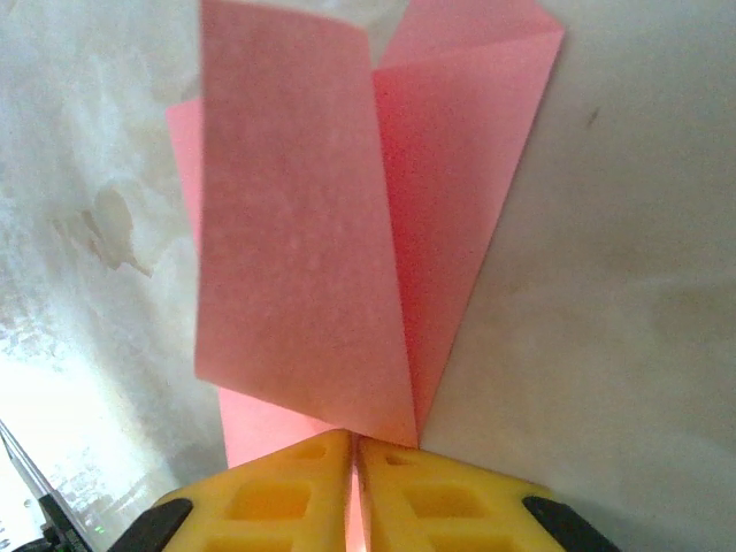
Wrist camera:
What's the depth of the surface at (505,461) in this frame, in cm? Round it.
7 cm
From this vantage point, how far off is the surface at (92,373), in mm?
212 mm
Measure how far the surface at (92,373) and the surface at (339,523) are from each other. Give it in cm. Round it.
20 cm
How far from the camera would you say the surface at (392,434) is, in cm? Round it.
8 cm
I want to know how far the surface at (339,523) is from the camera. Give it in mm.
63 mm
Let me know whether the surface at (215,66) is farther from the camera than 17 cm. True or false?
False
